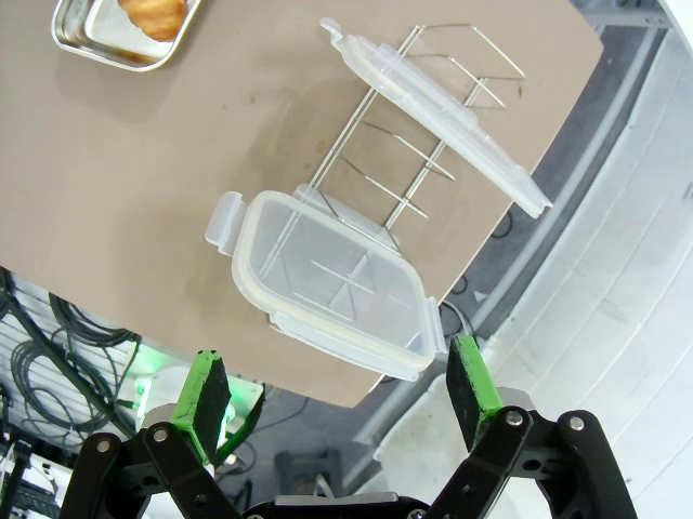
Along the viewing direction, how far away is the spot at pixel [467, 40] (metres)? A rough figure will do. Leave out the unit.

0.3

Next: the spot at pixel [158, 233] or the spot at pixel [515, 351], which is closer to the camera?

spot at pixel [158, 233]

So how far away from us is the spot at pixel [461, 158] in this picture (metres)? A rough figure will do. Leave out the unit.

0.4

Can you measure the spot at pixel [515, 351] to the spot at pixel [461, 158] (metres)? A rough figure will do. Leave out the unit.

1.4

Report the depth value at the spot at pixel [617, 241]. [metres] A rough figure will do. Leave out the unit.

1.3

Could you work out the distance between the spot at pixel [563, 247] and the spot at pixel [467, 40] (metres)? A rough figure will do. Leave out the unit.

1.4

